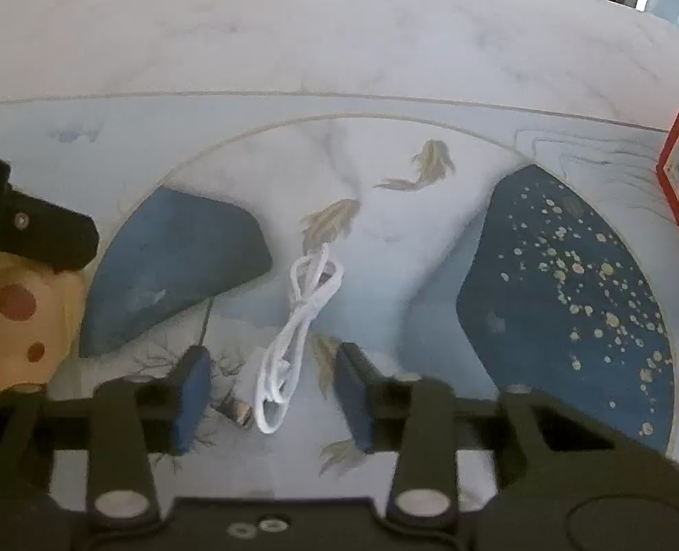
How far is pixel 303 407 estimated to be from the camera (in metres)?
0.17

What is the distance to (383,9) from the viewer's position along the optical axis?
0.38 metres

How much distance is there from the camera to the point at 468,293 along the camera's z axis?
0.663 feet

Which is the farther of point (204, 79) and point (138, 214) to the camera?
point (204, 79)

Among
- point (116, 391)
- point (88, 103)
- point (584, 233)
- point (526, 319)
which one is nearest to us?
point (116, 391)

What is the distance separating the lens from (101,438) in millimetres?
70

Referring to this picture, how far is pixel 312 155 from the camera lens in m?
0.25

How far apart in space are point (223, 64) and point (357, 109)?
99 mm

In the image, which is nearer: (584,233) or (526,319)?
(526,319)

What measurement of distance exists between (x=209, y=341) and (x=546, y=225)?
16.2 cm

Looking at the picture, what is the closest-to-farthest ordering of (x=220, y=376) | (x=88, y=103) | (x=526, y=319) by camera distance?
(x=220, y=376) → (x=526, y=319) → (x=88, y=103)

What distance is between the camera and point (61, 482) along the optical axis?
0.434ft

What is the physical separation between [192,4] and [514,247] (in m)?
0.33

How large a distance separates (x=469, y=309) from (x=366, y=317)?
4.2cm

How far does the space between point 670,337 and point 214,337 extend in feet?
0.64

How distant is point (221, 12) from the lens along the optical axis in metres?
0.36

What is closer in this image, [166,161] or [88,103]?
[166,161]

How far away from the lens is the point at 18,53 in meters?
0.32

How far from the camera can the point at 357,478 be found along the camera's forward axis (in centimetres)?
15.3

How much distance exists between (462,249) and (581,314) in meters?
0.06

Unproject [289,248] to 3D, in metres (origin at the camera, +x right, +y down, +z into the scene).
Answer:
(-0.021, -0.011, 0.210)

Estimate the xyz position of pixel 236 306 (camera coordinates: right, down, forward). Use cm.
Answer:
(-3.8, 1.2, 19.0)

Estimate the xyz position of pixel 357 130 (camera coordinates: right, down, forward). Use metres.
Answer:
(0.011, -0.077, 0.266)
